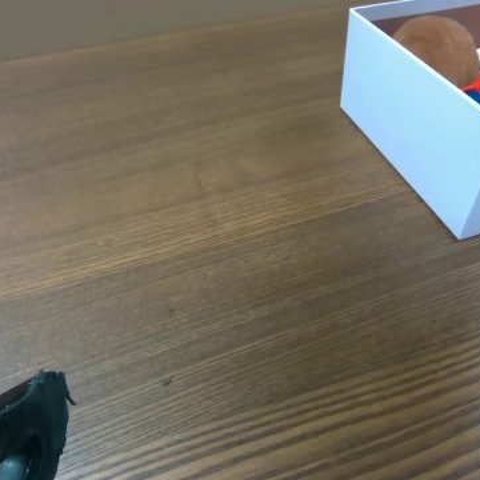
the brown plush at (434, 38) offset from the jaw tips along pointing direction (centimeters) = 28.5
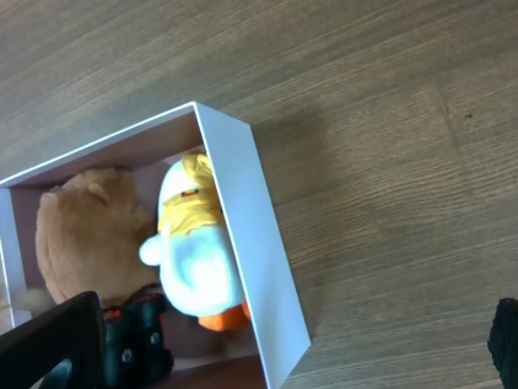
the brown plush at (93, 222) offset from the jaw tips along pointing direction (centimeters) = 17.5
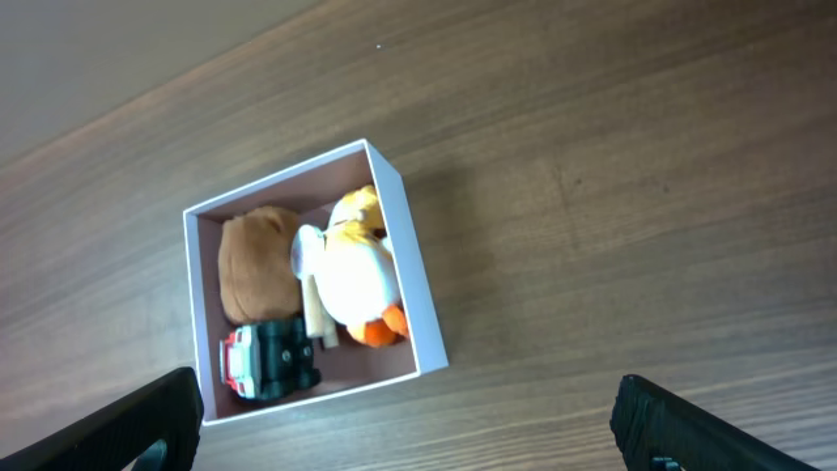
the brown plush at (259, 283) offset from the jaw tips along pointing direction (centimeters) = 23.9
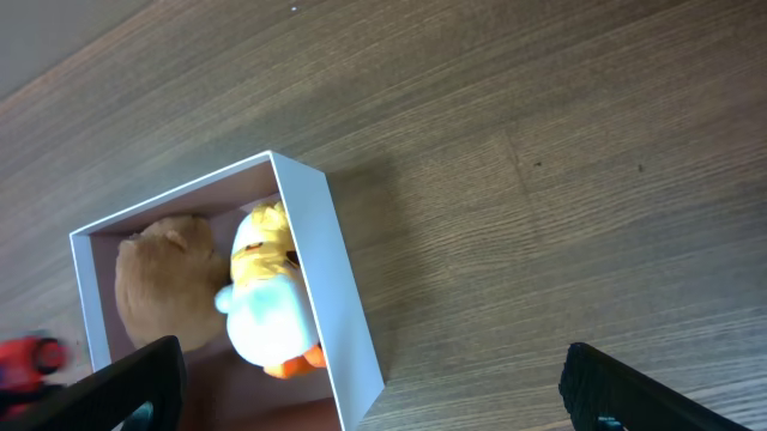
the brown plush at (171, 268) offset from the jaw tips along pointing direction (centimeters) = 17.5
